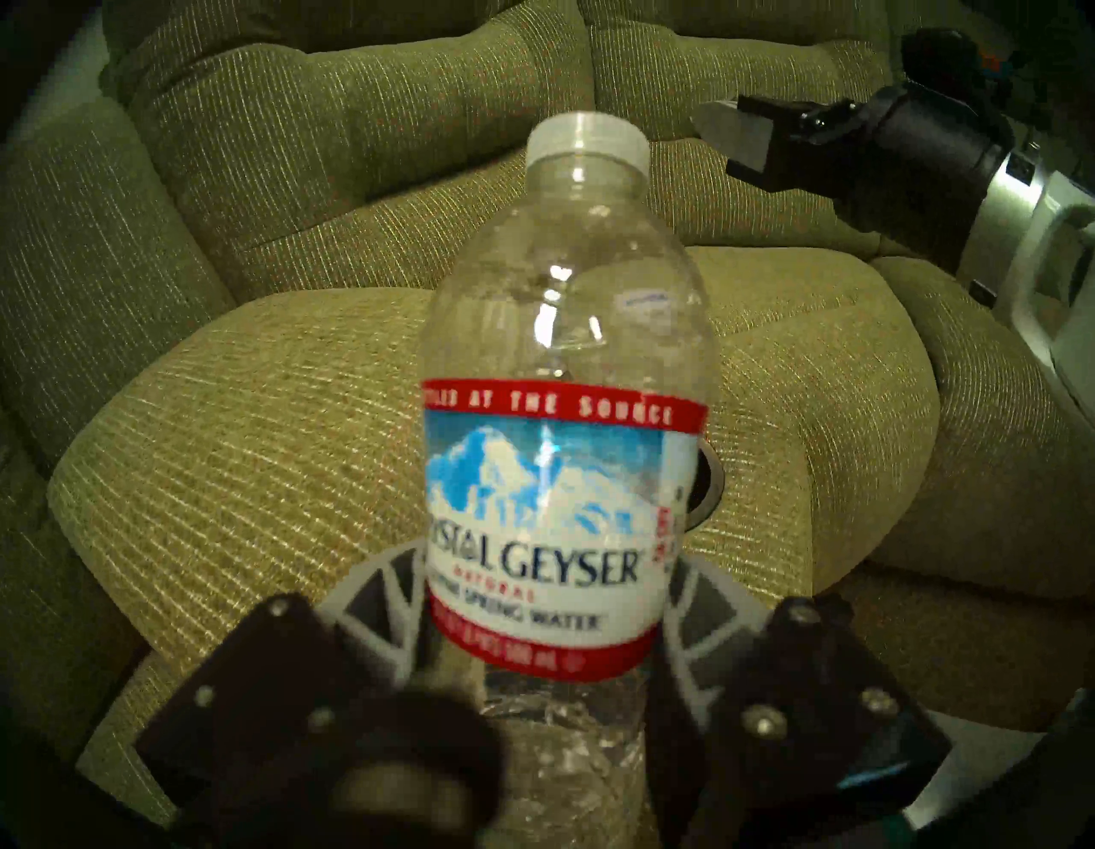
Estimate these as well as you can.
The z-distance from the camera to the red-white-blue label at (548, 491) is 7 centimetres.
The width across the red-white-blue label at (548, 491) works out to 5 centimetres.
